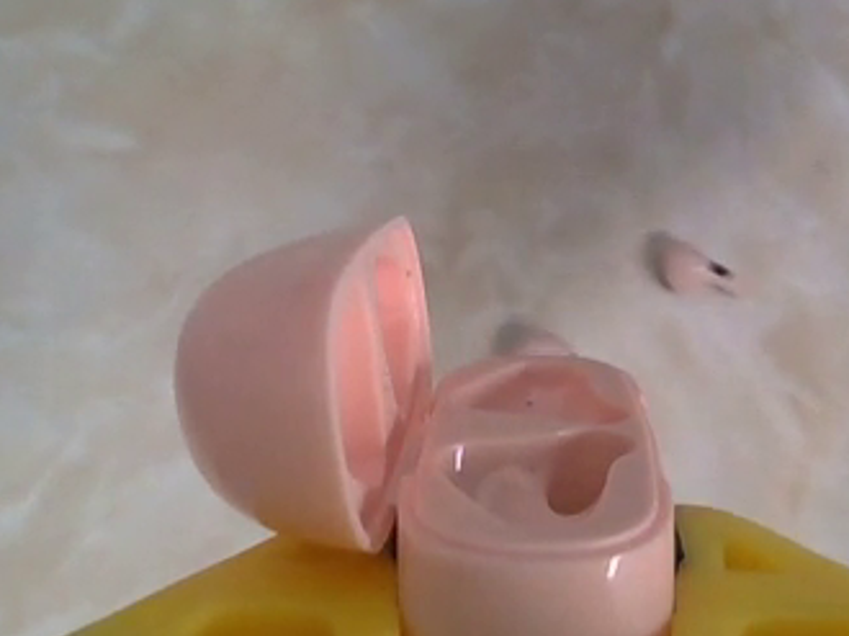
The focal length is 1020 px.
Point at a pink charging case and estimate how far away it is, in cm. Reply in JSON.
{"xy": [515, 477], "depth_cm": 8.1}
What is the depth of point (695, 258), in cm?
29.7
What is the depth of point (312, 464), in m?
0.07
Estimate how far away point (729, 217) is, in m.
0.33
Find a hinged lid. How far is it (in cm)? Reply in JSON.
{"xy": [304, 354], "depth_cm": 7.4}
